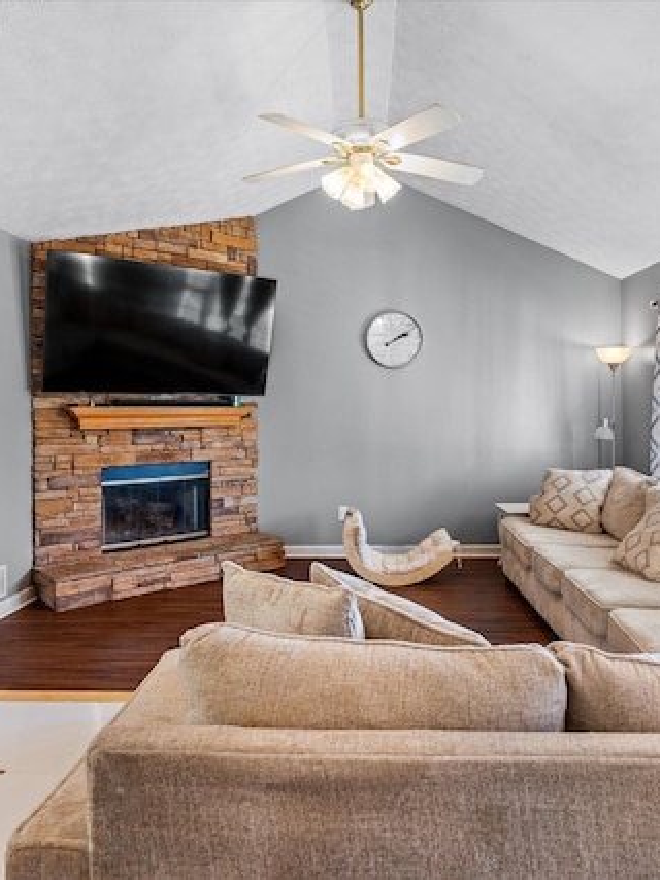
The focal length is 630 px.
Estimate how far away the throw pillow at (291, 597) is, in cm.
143.9
